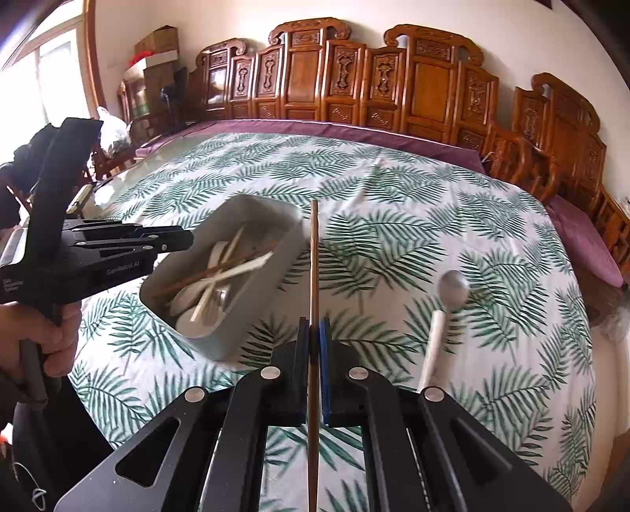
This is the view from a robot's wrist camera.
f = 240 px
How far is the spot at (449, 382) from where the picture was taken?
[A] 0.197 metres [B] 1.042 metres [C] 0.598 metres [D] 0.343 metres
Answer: [A] 0.197 metres
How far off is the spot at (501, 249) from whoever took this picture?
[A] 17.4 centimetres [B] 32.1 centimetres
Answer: [B] 32.1 centimetres
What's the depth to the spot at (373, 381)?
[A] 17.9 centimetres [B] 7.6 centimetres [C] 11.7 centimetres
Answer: [B] 7.6 centimetres
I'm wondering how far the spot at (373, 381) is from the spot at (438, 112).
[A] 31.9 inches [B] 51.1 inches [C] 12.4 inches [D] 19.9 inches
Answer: [B] 51.1 inches
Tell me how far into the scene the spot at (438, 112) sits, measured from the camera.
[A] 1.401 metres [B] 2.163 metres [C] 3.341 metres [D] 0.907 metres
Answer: [D] 0.907 metres
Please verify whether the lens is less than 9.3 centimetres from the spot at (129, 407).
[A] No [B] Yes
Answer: [A] No
